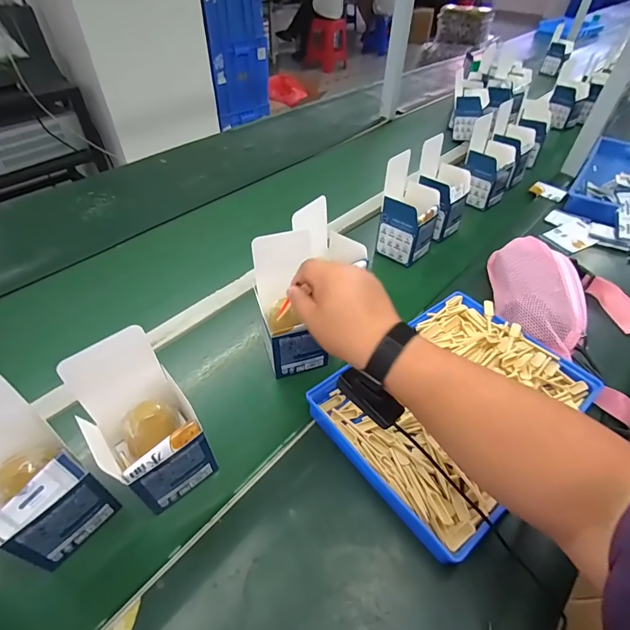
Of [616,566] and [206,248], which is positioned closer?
[616,566]

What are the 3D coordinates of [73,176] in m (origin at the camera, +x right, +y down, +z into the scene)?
(-1.463, -0.839, 2.288)

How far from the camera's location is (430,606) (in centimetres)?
35.5

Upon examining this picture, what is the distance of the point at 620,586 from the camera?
0.802 ft

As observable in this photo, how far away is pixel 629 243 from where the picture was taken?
0.76m

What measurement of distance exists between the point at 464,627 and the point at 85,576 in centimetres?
37.3

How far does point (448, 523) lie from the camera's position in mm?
380

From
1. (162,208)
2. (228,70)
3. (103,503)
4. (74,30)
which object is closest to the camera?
(103,503)

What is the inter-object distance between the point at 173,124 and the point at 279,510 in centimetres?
234.4

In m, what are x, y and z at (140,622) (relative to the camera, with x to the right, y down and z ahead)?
(-0.162, 0.285, 0.348)

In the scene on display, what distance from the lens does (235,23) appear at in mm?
2092

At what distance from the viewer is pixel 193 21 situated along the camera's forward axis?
1.93 metres

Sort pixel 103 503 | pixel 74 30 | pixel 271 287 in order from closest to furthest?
pixel 103 503 < pixel 271 287 < pixel 74 30

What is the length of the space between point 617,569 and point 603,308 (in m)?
0.53

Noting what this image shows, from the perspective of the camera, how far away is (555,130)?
51.18 inches

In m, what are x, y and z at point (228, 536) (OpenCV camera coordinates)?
(-0.091, 0.232, 0.396)

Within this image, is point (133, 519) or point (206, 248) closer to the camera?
point (133, 519)

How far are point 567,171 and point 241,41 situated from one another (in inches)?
78.97

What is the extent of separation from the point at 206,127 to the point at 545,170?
6.187 feet

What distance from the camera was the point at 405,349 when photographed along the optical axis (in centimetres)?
34.0

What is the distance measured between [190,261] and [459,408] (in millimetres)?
707

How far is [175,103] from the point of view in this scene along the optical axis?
6.950 ft

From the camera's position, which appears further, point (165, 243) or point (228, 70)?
point (228, 70)
